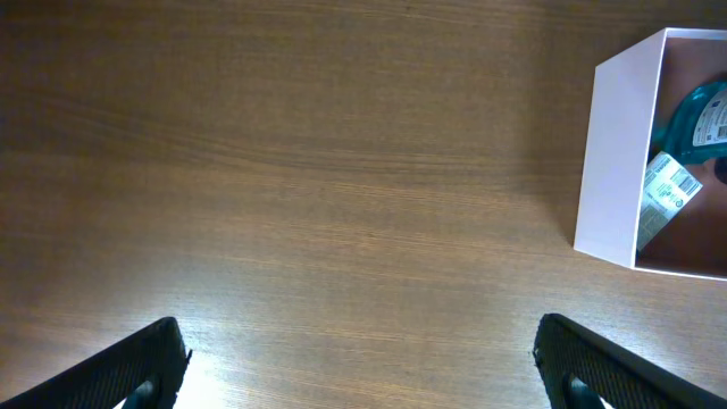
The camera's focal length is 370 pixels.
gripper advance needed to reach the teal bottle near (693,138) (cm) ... 25.6
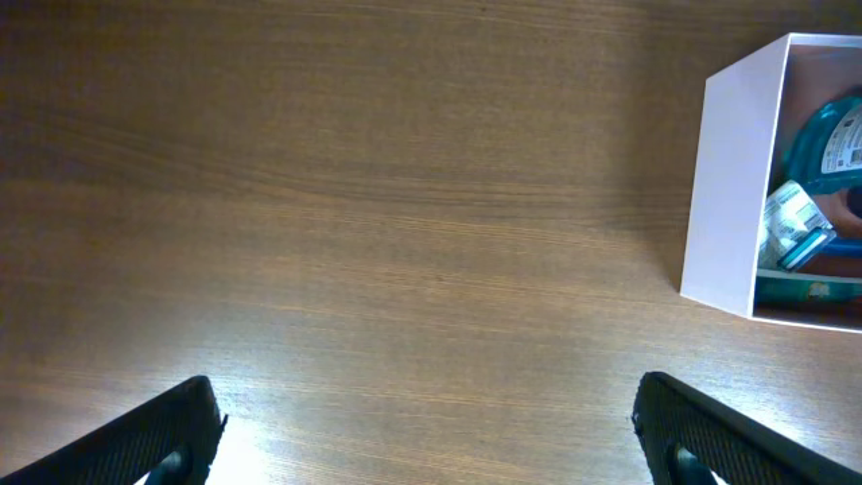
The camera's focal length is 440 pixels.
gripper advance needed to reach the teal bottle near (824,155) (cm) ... 25.9
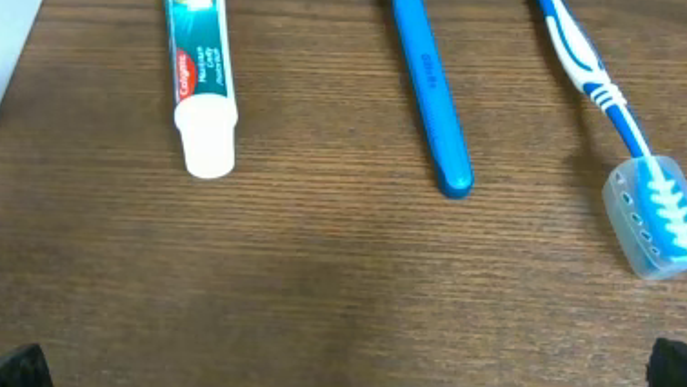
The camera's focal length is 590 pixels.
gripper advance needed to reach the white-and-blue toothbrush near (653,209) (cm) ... 8.1
